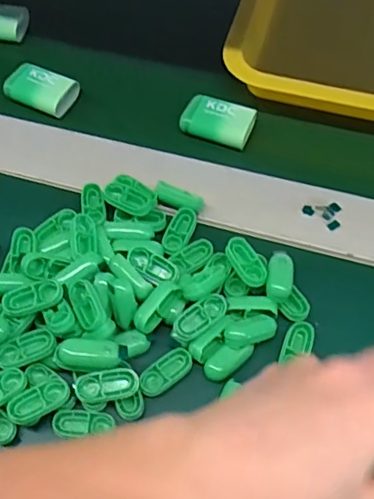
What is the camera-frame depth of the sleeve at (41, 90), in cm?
42.1
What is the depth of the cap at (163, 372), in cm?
31.0
